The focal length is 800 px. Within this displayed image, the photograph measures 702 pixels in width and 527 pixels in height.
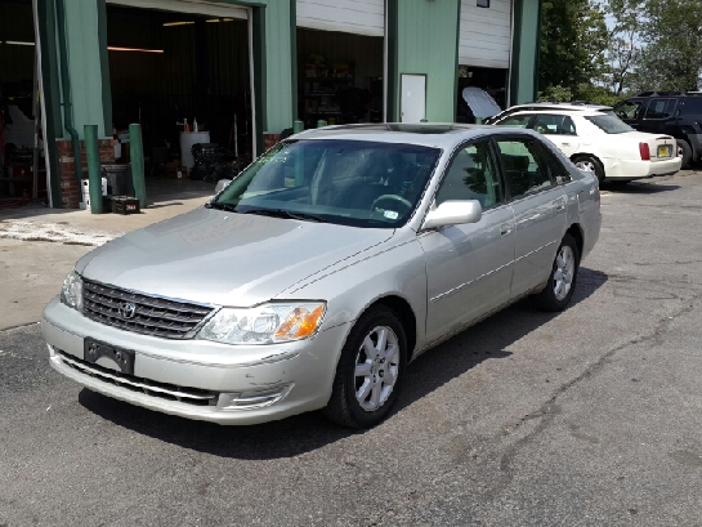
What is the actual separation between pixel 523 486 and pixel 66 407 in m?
2.62

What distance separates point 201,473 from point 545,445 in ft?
5.87

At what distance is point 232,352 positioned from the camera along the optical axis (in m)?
3.76

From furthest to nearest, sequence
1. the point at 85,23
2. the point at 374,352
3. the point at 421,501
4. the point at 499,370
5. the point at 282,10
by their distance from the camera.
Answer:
the point at 282,10, the point at 85,23, the point at 499,370, the point at 374,352, the point at 421,501

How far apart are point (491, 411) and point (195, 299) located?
190 centimetres

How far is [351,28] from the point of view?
633 inches

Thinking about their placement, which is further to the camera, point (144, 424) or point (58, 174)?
point (58, 174)

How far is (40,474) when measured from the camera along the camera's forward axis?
12.6 ft

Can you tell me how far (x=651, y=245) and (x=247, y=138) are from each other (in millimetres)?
11224

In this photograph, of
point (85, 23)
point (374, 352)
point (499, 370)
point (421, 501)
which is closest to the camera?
point (421, 501)

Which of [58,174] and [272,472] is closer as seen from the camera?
[272,472]

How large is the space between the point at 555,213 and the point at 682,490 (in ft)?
9.67

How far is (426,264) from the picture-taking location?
4.66 meters

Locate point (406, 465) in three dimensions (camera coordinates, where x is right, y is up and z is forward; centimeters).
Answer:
(27, -100, 397)

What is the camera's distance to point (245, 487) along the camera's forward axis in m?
3.74

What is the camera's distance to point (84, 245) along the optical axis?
29.9 ft

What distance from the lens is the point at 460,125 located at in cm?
608

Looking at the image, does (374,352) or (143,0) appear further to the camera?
(143,0)

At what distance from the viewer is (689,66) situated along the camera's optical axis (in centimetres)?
5236

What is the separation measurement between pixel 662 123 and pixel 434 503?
58.4 feet

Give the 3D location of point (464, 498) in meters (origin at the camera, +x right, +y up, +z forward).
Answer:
(0.52, -1.07, 3.66)

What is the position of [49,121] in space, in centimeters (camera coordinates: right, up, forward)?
(-420, 197, 1124)

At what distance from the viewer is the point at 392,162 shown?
5202mm
